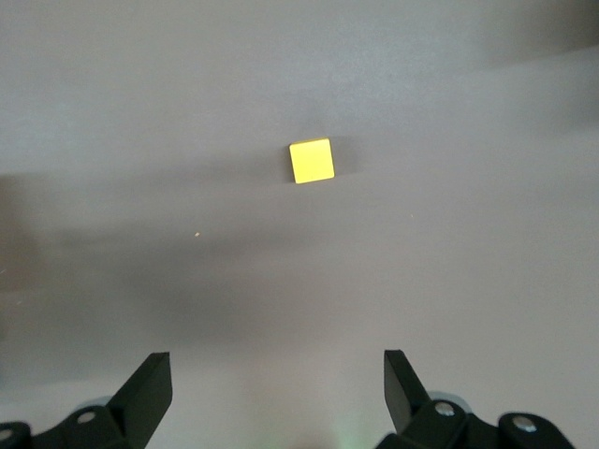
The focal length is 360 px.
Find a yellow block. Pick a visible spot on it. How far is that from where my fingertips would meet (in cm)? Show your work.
Where the fingertips would meet: pixel (278, 357), depth ≈ 16.4 cm
Yellow block: pixel (311, 154), depth ≈ 45.7 cm
Forward = object depth - fingertip depth = 45.7 - 16.4 = 29.3 cm
Right of the fingertips ≈ 2.3 cm
Down from the fingertips ≈ -14.9 cm
Distance = √(forward² + right² + down²) = √(29.3² + 2.3² + (-14.9)²) = 33.0 cm
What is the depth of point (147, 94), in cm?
47.2
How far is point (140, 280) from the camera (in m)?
0.555
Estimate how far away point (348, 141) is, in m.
0.486
